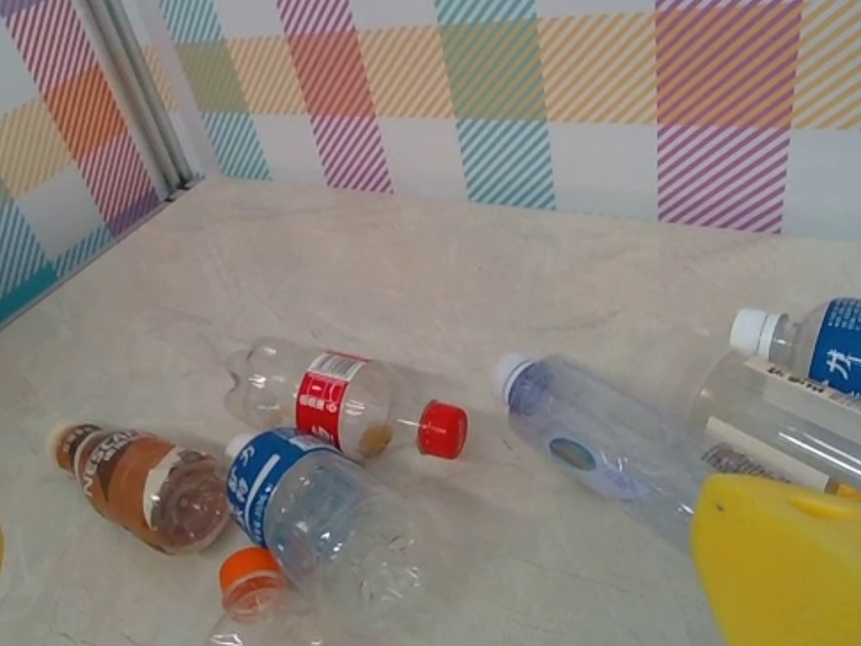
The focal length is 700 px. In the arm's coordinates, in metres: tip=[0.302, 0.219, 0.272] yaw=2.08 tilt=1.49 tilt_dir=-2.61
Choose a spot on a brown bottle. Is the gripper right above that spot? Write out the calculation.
Brown bottle: at (156, 489)
Going straight down, the gripper lands: below the picture
Gap right in the picture ≈ -0.151 m
Gap up in the picture ≈ 0.194 m
Picture right, in the arm's axes = (cos(yaw), sin(yaw)) = (cos(2.08), sin(2.08)) = (-0.487, 0.873)
Picture up, in the arm's axes = (-sin(yaw), cos(yaw)) = (-0.873, -0.487)
Move = gap right × picture right + gap up × picture up = -0.151 × (-0.487, 0.873) + 0.194 × (-0.873, -0.487) = (-0.096, -0.226) m
Target = tip + move = (0.302, 0.219) + (-0.096, -0.226) = (0.206, -0.007) m
Distance to move = √((-0.096)² + (-0.226)²) = 0.246 m
Lined up (within 0.02 m)? 0.246 ≥ 0.02, so no
